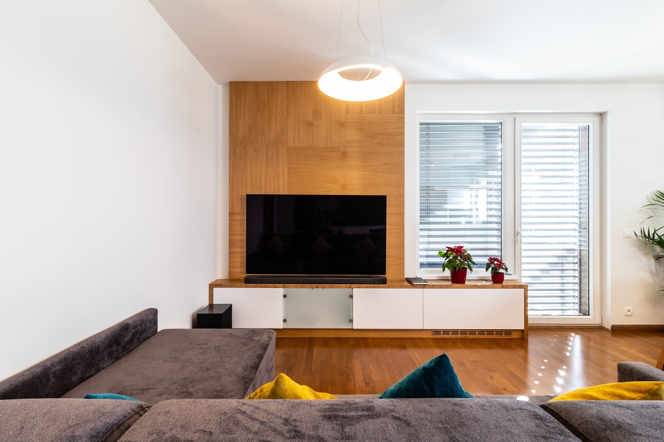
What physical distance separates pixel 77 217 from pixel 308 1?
2.00m

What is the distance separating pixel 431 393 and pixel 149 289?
2.08m

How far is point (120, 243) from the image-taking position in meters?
1.96

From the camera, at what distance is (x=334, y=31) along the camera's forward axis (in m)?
2.78

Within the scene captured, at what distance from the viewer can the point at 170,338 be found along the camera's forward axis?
2037 mm

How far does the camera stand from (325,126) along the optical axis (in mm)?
3824

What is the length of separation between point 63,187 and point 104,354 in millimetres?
818

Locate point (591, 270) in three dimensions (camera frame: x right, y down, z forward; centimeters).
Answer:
(300, 58, 395)

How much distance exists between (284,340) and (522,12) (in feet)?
11.5

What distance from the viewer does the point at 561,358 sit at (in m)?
2.98

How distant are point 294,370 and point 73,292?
1.67 metres

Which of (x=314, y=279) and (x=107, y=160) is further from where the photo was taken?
(x=314, y=279)

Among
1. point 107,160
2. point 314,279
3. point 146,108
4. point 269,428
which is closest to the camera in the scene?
point 269,428

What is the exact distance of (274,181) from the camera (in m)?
3.82

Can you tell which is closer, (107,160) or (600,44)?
(107,160)

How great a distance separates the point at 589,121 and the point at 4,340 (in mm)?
5266

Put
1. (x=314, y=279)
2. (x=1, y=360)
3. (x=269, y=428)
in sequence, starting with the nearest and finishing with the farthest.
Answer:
(x=269, y=428), (x=1, y=360), (x=314, y=279)

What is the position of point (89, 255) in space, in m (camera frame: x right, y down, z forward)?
(-1.23, 0.18, 1.71)

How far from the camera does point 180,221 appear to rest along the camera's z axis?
110 inches

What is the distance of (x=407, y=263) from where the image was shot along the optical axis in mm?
3867

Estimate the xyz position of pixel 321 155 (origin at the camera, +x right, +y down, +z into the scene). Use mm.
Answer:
(-122, -742, 3823)

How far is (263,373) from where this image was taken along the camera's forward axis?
6.19 feet

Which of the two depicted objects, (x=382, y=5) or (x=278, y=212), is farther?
(x=278, y=212)
